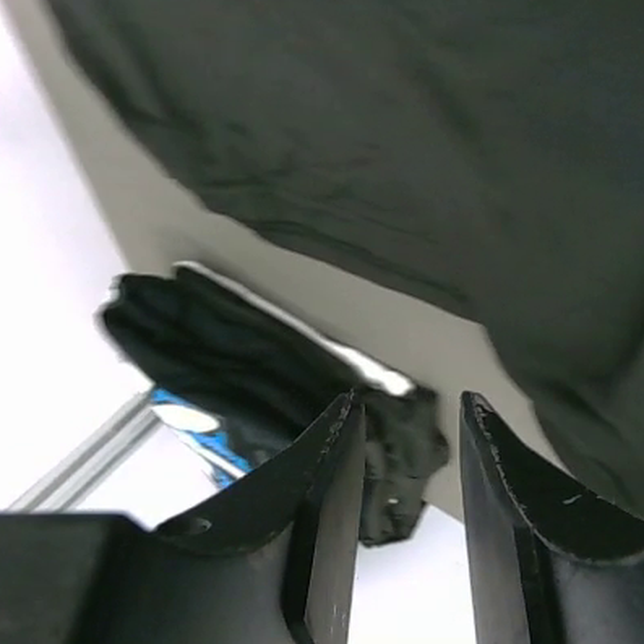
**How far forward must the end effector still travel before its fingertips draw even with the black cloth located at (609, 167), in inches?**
3.8 in

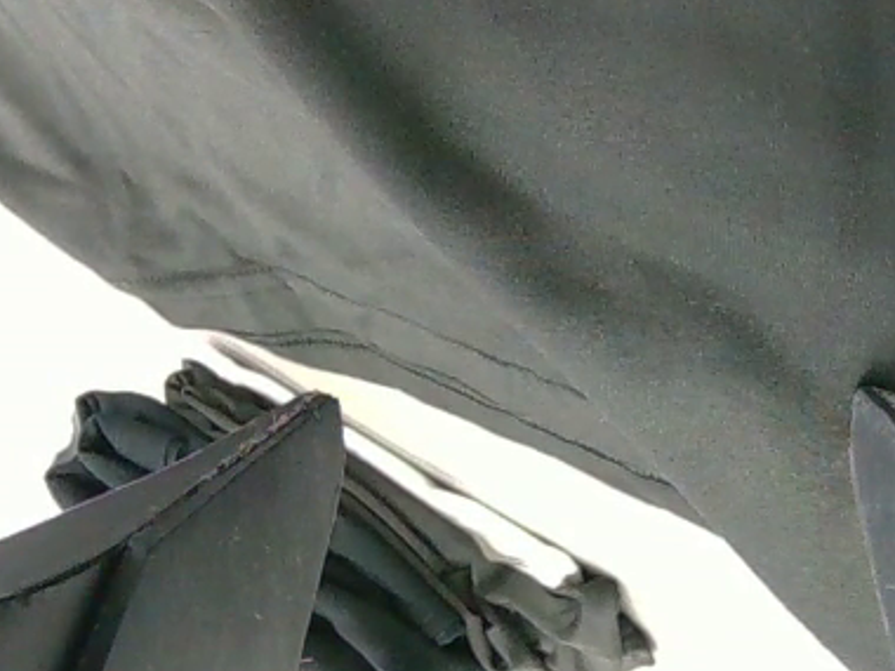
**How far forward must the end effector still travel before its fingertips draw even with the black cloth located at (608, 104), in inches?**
0.7 in

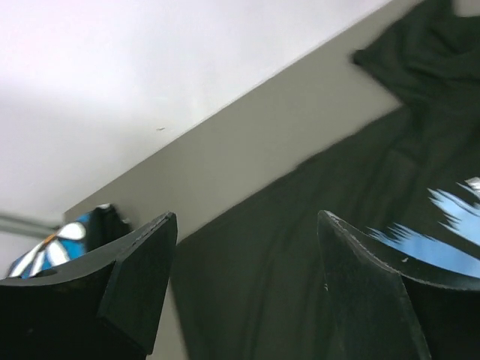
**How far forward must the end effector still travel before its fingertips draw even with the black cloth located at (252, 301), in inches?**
1.5 in

